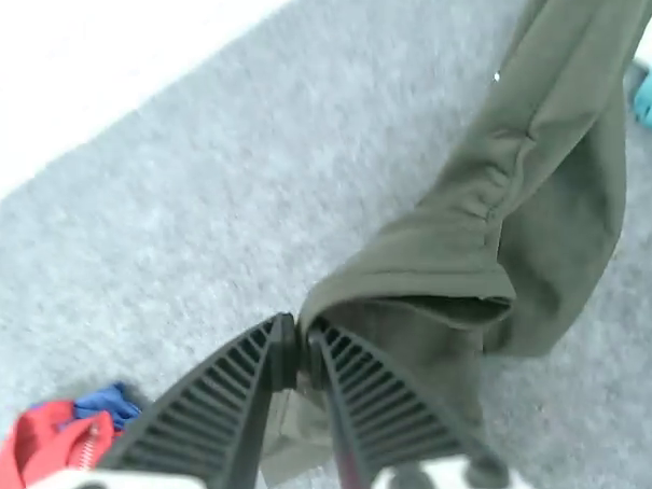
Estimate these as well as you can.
(1) So how far away from us is the surface at (115, 265) in this picture? (in cm) Return JSON.
Solution: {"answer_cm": 34.9}
(2) Tell me the distance between the surface at (115, 265) and the surface at (418, 17). (in cm) Return JSON.
Solution: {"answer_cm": 28.0}
(3) Is the surface at (347, 122) in excess of 19 centimetres from the lens? Return JSON.
Solution: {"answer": true}
(4) From the camera, how far is the surface at (263, 204)? (in cm) Return JSON.
Solution: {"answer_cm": 34.4}
(5) What is the depth value of the surface at (418, 17)? (in cm) Return JSON.
Solution: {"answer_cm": 35.5}
